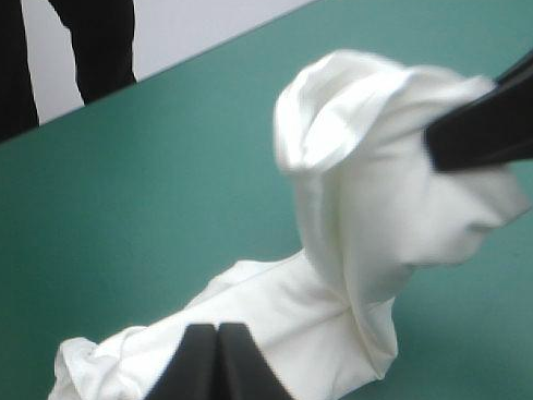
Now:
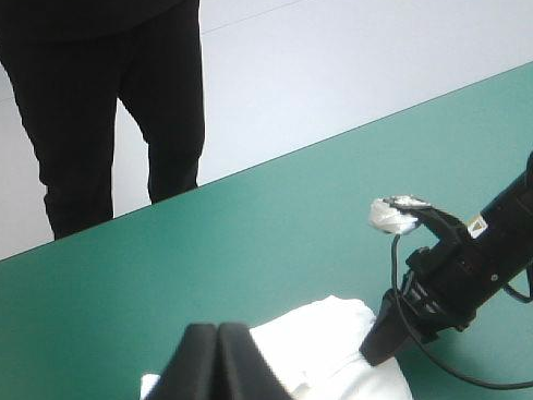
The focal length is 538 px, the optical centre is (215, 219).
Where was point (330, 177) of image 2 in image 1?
[282, 74]
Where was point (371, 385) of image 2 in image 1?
[331, 330]
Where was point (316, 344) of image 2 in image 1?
[268, 286]
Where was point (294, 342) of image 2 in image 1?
[243, 285]
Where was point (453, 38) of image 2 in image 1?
out of view
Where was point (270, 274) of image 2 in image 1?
[213, 200]
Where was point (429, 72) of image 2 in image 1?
out of view
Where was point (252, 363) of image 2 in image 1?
on the gripper
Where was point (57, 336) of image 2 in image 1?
out of view
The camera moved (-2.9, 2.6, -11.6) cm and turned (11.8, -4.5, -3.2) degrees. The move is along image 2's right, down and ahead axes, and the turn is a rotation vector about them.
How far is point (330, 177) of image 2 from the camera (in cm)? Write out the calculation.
Same point in image 1: (282, 74)
Lens distortion: small
With the camera's turn undone = (282, 74) rotated by (-11.8, 4.5, 3.2) degrees = (327, 192)
Parallax in y = 192 − 177 = 15 px
Pixels from centre = 192 − 219 = -27 px
Depth = (focal length × move down − pixels from centre × move ahead) / parallax = (538 × 2.6 − (-27) × (-11.6)) / 15 = (1398.8 − 313.2) / 15 = 1085.6 / 15 = 72.4 cm
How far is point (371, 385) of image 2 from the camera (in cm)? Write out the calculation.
Same point in image 1: (331, 330)
Lens distortion: small
With the camera's turn undone = (331, 330) rotated by (-11.8, 4.5, 3.2) degrees = (376, 465)
Parallax in y = 465 − 385 = 80 px
Pixels from centre = 465 − 219 = 246 px
Depth = (focal length × move down − pixels from centre × move ahead) / parallax = (538 × 2.6 − 246 × (-11.6)) / 80 = (1398.8 − (-2853.6)) / 80 = 4252.4 / 80 = 53.2 cm
